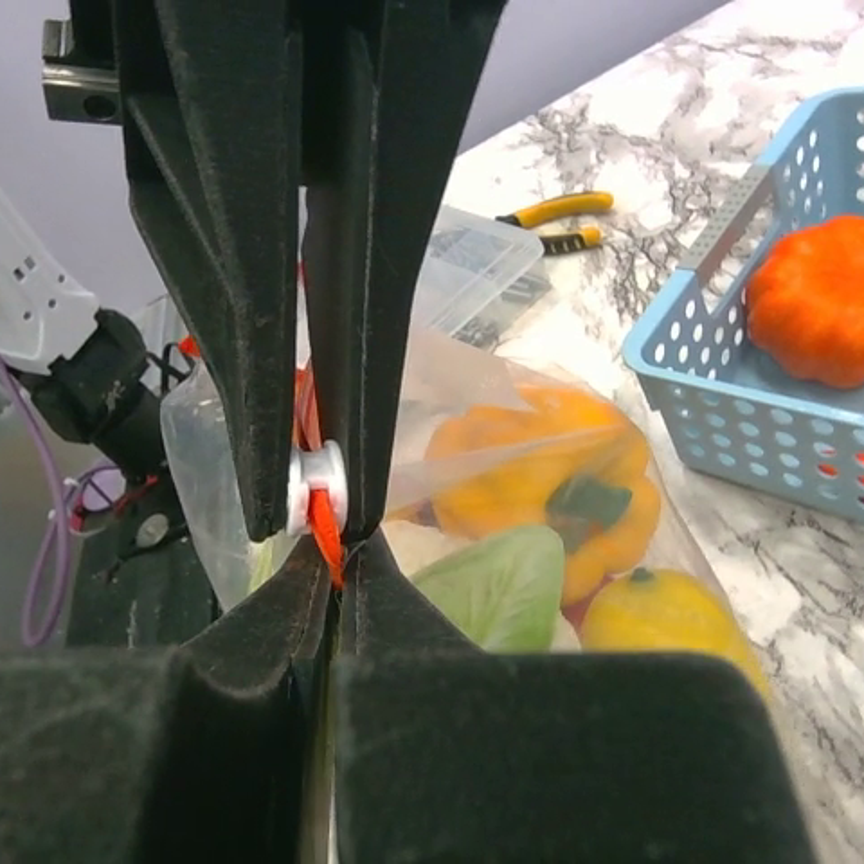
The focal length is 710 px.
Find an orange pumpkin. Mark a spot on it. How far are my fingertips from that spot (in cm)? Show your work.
Where the fingertips would meet: pixel (348, 529), depth: about 14.9 cm
Orange pumpkin: pixel (846, 297), depth: about 31.5 cm
Ahead = object depth - fingertip depth = 31.5 - 14.9 = 16.6 cm
Right of the fingertips: about 21.8 cm
Down from the fingertips: about -8.2 cm
Straight-line distance = sqrt(ahead^2 + right^2 + down^2) = sqrt(16.6^2 + 21.8^2 + (-8.2)^2) = 28.6 cm
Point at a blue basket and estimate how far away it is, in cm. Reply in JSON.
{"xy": [863, 454], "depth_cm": 26.4}
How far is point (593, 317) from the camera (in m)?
0.469
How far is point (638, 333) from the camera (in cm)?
32.3
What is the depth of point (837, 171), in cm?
38.8
